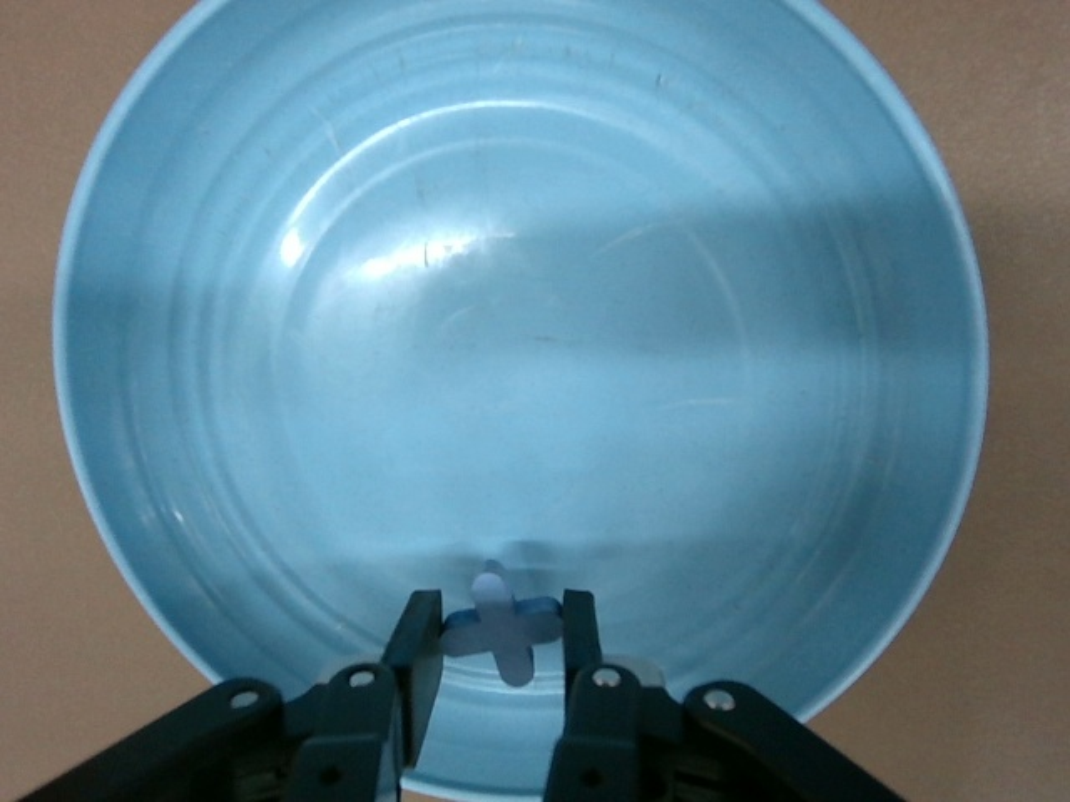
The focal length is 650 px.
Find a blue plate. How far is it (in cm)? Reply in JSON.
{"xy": [502, 299], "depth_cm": 15.1}
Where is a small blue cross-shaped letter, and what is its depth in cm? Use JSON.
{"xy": [504, 644], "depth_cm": 15.2}
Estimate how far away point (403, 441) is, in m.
0.162
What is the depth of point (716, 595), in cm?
15.9
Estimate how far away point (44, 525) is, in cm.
18.5
